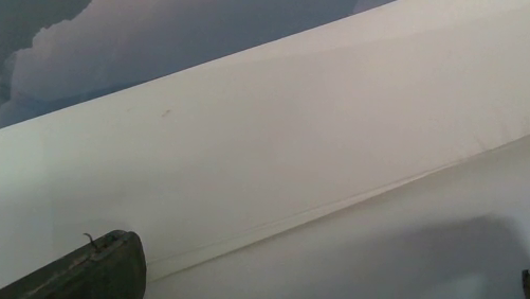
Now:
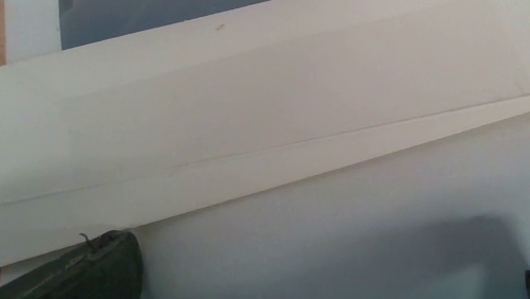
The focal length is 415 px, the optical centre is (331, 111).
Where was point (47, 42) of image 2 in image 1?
out of view
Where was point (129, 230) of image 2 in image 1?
on the gripper
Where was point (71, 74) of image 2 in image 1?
out of view
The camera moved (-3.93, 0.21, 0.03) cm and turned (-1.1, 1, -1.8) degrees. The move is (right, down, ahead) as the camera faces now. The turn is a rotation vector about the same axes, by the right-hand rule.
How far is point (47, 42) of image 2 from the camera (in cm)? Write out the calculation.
Match in image 1: out of view, so can't triangulate
Estimated depth ≈ 11.1 cm
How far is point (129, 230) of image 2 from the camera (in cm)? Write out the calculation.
Match in image 1: it moves with the camera, so can't triangulate
Estimated depth ≈ 9.9 cm
